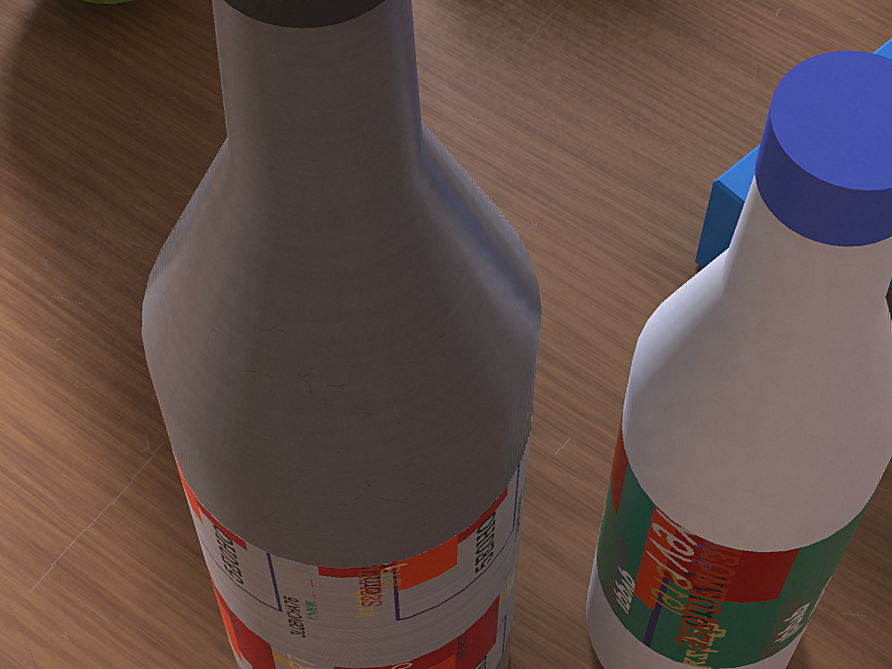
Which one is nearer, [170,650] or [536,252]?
[170,650]

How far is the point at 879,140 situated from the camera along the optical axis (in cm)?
29.3

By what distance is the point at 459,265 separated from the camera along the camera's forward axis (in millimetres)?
296

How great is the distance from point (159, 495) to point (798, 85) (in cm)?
27.5

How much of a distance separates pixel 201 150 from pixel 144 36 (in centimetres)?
5.5

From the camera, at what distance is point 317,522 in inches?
12.68

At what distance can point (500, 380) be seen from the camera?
313 millimetres

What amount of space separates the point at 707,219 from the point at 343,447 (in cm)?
25.5

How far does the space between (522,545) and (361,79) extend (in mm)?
276

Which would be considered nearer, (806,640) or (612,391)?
(806,640)

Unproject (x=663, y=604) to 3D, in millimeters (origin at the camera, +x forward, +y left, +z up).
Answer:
(420, -53, -66)

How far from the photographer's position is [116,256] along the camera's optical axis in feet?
1.824

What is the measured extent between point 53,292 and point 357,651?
216mm

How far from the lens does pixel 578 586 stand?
498 mm

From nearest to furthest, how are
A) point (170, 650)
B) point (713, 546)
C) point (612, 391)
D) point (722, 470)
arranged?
point (722, 470) < point (713, 546) < point (170, 650) < point (612, 391)

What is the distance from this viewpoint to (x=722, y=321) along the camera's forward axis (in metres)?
0.341

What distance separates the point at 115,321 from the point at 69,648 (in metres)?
0.108

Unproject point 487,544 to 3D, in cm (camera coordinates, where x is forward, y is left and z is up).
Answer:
(36.2, -0.9, -4.4)

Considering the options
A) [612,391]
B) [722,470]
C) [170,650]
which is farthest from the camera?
[612,391]

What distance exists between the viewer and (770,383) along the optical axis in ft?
1.113

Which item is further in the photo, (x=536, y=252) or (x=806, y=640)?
(x=536, y=252)

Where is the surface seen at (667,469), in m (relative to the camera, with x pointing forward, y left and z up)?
(0.369, -0.047, -0.029)

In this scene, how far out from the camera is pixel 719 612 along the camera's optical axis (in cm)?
41.2
